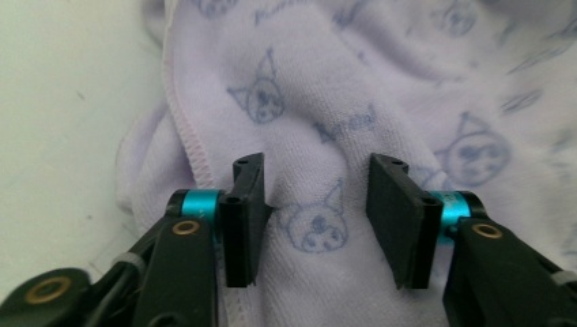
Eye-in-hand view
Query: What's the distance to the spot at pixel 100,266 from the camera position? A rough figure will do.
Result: 13 cm
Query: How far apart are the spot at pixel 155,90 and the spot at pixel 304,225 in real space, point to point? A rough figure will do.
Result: 11 cm
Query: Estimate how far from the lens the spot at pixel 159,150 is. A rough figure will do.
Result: 12 cm
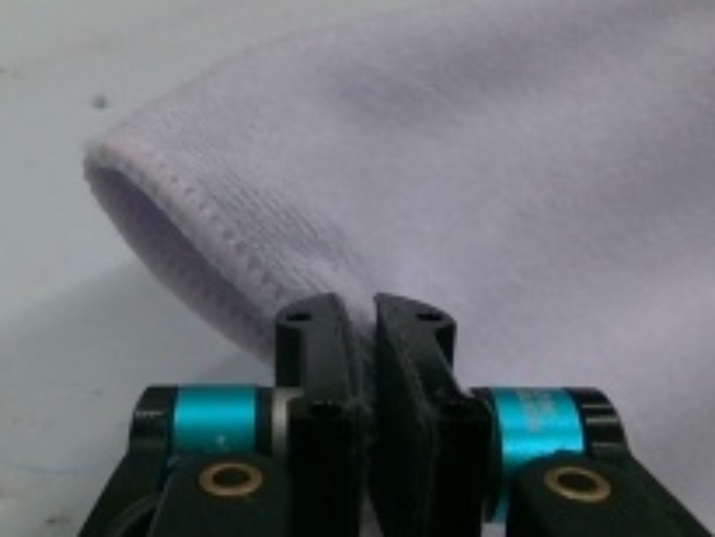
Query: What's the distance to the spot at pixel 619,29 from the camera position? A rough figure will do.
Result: 22 cm
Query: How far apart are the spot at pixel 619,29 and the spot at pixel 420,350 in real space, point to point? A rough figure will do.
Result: 15 cm
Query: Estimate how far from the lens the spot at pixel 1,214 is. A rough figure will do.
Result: 21 cm
